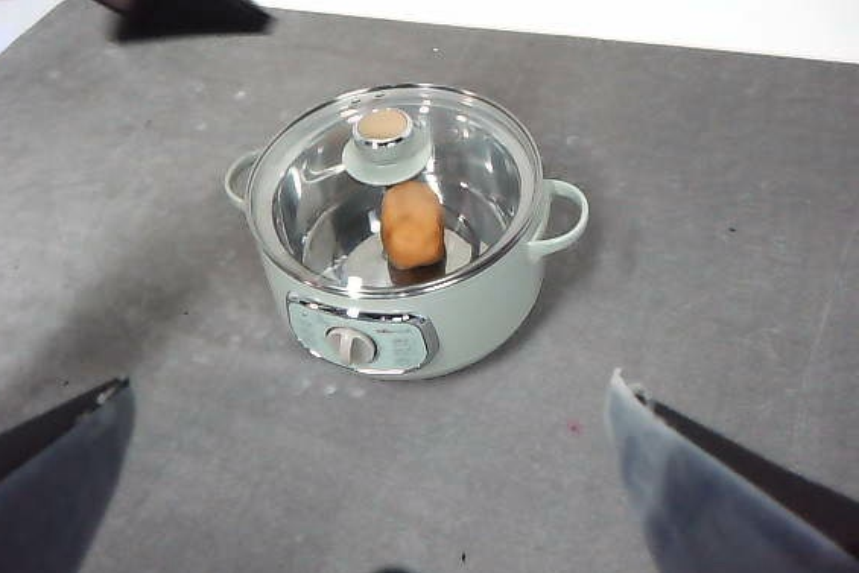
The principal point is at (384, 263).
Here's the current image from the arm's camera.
Prompt: Starting at the gripper's fingertips, how far do you go along each camera axis (x right, y down, z forward) to get to the potato? Answer in millimetres as x, y, z.
Response: (25, -59, 432)

Prompt: What would the camera-frame (x right, y down, z forward) coordinates of the seated lid be, in millimetres, if you shifted the origin to the gripper's fingertips?
Response: (12, -85, 432)

